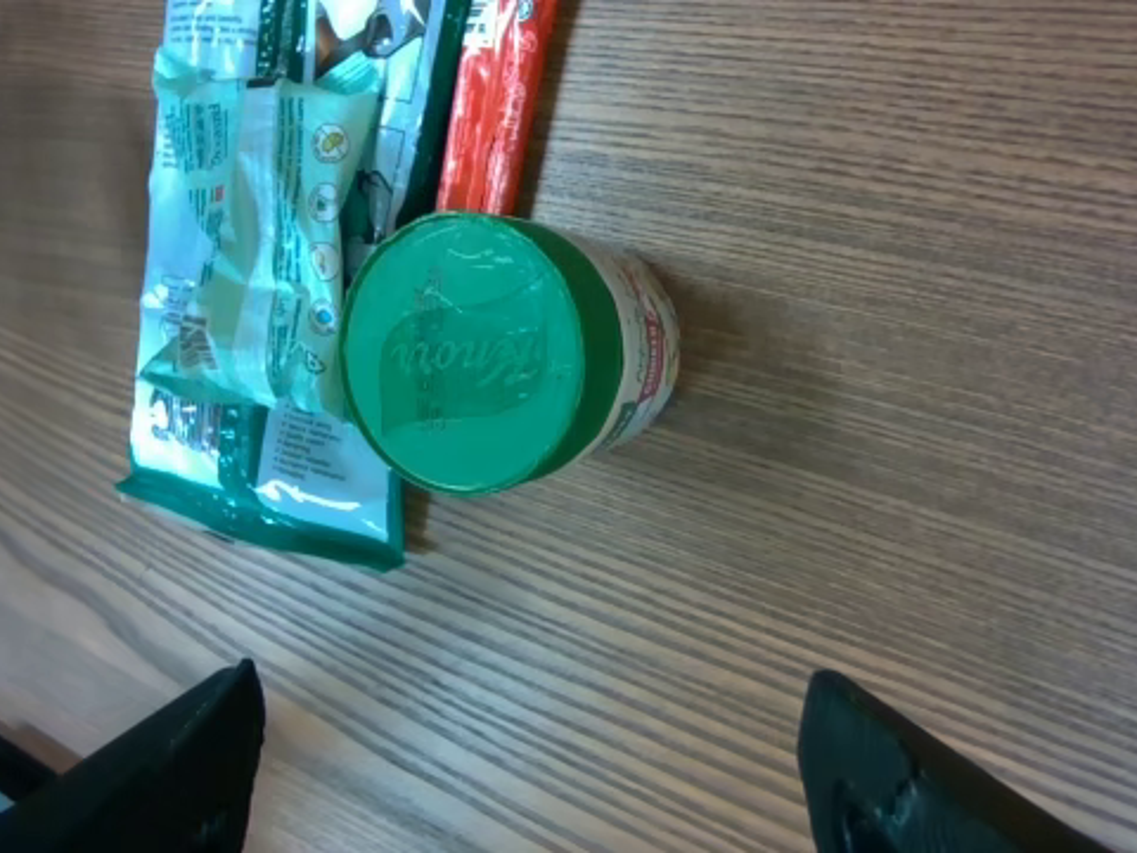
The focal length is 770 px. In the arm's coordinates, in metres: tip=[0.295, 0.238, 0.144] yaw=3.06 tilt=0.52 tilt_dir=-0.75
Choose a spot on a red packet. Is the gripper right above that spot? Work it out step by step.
Red packet: at (472, 152)
Going straight down, the gripper lands at: (738, 487)
Gap right in the picture ≈ -0.087 m
Gap up in the picture ≈ 0.105 m
Picture right, in the arm's axes = (cos(yaw), sin(yaw)) = (cos(3.06), sin(3.06)) = (-0.997, 0.082)
Picture up, in the arm's axes = (-sin(yaw), cos(yaw)) = (-0.082, -0.997)
Move = gap right · picture right + gap up · picture up = -0.087 · (-0.997, 0.082) + 0.105 · (-0.082, -0.997) = (0.078, -0.112) m
Goal = tip + move = (0.295, 0.238) + (0.078, -0.112) = (0.373, 0.126) m
Distance to move = √(0.078² + (-0.112)²) = 0.136 m
Lined up (within 0.02 m)? 0.136 ≥ 0.02, so no
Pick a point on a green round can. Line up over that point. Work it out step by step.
Green round can: at (508, 344)
Going straight down, the gripper lands at: (738, 487)
Gap right in the picture ≈ -0.038 m
Gap up in the picture ≈ 0.044 m
Picture right, in the arm's axes = (cos(yaw), sin(yaw)) = (cos(3.06), sin(3.06)) = (-0.997, 0.082)
Picture up, in the arm's axes = (-sin(yaw), cos(yaw)) = (-0.082, -0.997)
Move = gap right · picture right + gap up · picture up = -0.038 · (-0.997, 0.082) + 0.044 · (-0.082, -0.997) = (0.034, -0.047) m
Goal = tip + move = (0.295, 0.238) + (0.034, -0.047) = (0.329, 0.191) m
Distance to move = √(0.034² + (-0.047)²) = 0.058 m
Lined up before the move (within 0.02 m)? 0.058 ≥ 0.02, so no
